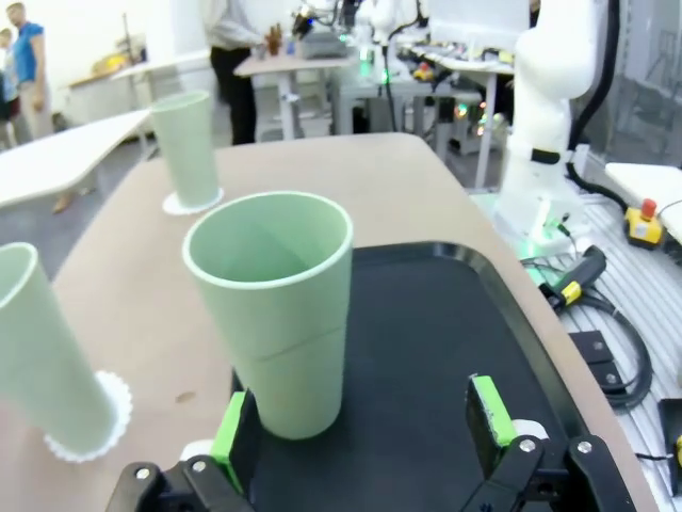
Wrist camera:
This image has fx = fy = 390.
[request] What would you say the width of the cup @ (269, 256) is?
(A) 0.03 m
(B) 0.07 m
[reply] B
